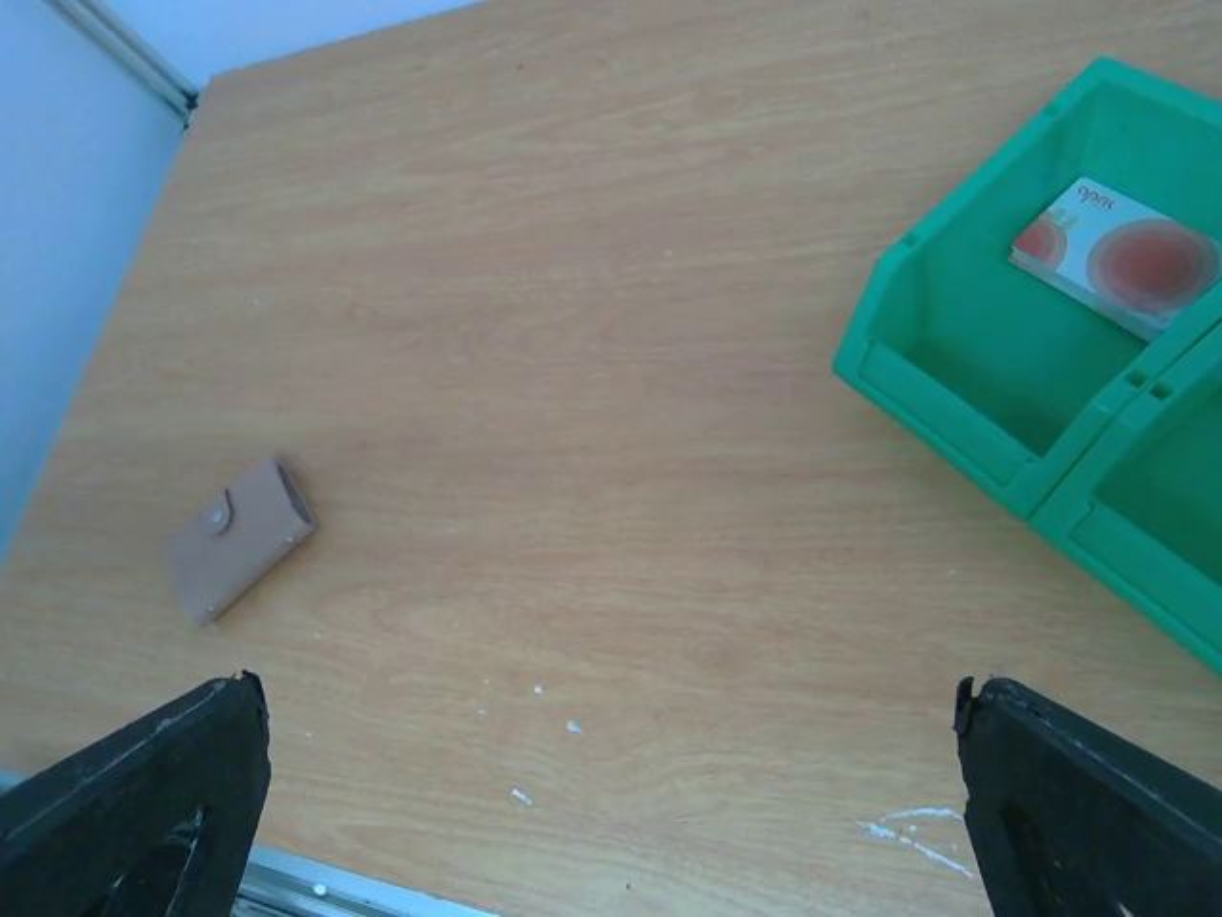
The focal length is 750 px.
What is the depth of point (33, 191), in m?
0.728
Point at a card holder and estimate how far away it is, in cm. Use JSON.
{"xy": [256, 520], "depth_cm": 52.2}
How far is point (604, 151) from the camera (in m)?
0.553
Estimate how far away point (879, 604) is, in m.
0.368
